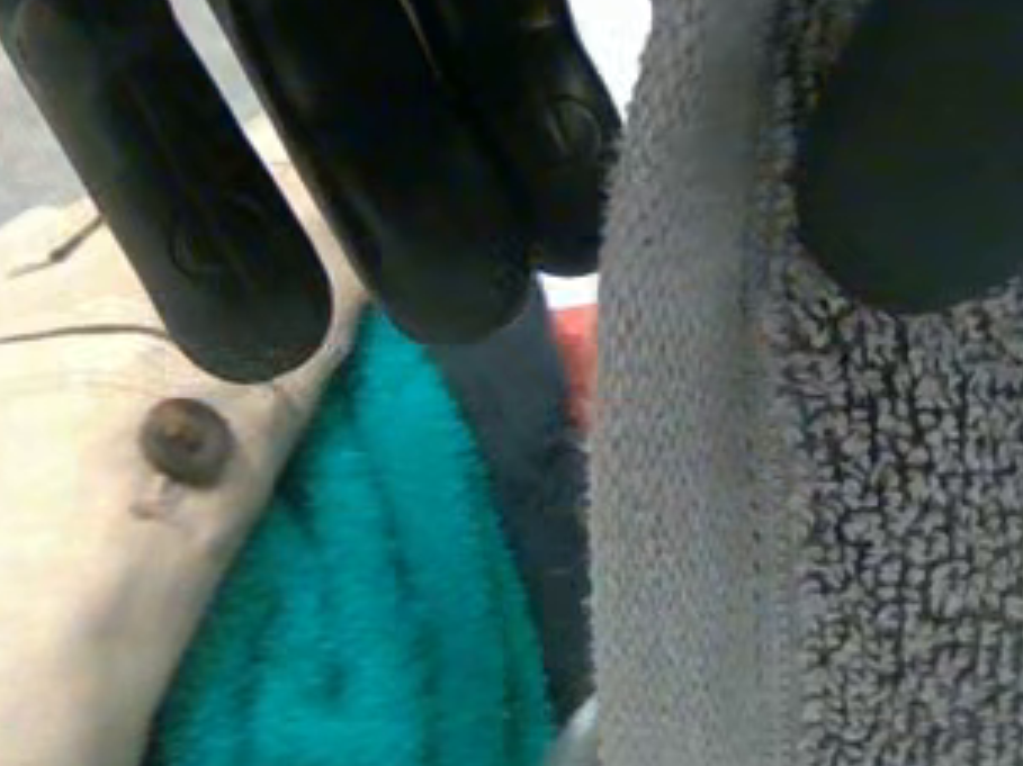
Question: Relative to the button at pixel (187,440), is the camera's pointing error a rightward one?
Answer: yes

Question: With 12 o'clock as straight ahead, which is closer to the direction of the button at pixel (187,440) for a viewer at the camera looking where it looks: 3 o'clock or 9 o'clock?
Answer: 9 o'clock

